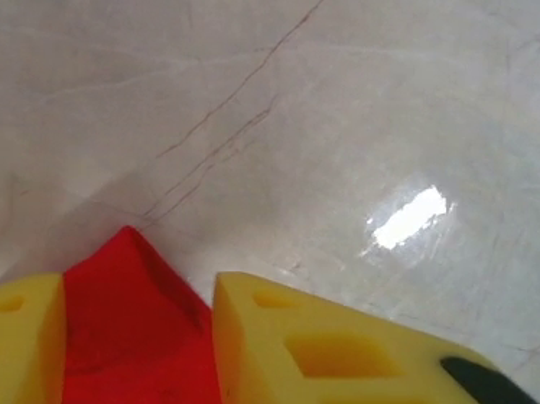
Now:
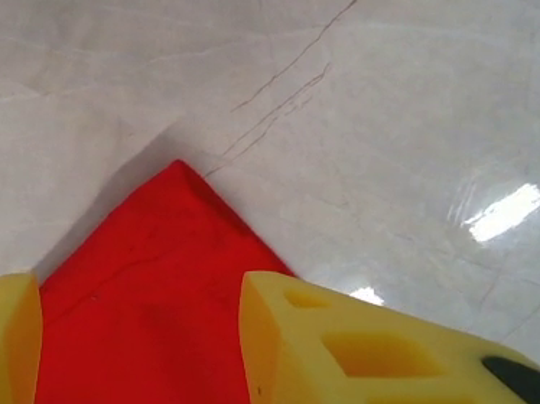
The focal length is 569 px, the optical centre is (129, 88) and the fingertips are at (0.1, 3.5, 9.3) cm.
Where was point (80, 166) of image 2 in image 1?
out of view
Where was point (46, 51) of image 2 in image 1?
out of view
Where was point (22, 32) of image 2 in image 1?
out of view
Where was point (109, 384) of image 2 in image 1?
out of view
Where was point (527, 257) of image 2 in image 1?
[501, 317]
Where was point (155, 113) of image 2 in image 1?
[58, 163]
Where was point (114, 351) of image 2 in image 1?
out of view
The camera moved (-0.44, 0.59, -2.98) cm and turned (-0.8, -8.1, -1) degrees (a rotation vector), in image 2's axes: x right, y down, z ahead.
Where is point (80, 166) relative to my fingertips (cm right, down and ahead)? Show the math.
Same point in image 1: out of view, so can't triangulate
Depth ≈ 13.5 cm
Right of the camera = (x − centre x) × depth ÷ focal length = (80 − 129) × 13.5 ÷ 569 = -1.2 cm
Down from the camera = (y − centre y) × depth ÷ focal length = (166 − 88) × 13.5 ÷ 569 = 1.9 cm
Offset = (right, down, depth) − fingertips = (-1.2, 1.9, 13.5) − (0.1, 3.5, 9.3) = (-1.3, -1.6, 4.2) cm
Would closing now pinch that exact spot? no
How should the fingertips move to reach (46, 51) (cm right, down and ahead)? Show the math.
Same point in image 1: out of view, so can't triangulate
Depth ≈ 13.0 cm
Right of the camera = (x − centre x) × depth ÷ focal length = (46 − 129) × 13.0 ÷ 569 = -1.9 cm
Down from the camera = (y − centre y) × depth ÷ focal length = (51 − 88) × 13.0 ÷ 569 = -0.8 cm
Offset = (right, down, depth) − fingertips = (-1.9, -0.8, 13.0) − (0.1, 3.5, 9.3) = (-2.0, -4.3, 3.7) cm
Would closing now pinch that exact spot? no
